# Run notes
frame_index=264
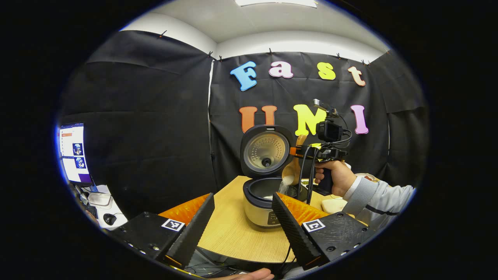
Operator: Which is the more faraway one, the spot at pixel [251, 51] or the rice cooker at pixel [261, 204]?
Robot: The spot at pixel [251, 51], by depth.
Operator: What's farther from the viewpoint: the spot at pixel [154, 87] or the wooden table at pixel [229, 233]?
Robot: The spot at pixel [154, 87].
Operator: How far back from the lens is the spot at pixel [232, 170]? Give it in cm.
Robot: Approximately 106.4 cm.
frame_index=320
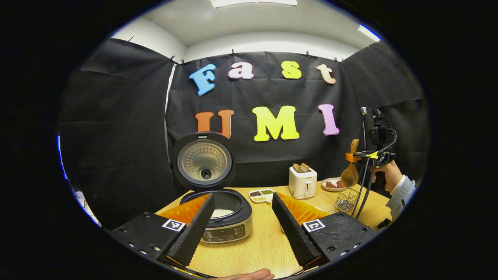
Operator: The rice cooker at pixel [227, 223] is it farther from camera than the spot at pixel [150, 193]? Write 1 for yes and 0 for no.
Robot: 0
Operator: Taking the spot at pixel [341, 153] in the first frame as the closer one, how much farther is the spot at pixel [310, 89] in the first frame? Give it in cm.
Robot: My estimate is 67.2 cm.
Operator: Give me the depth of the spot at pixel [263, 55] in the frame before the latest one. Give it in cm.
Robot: Somewhere near 96.8 cm.
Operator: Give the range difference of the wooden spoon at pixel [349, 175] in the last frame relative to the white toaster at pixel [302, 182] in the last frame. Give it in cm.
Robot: Roughly -20.7 cm.
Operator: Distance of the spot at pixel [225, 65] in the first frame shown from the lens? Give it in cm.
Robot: About 106.0 cm.
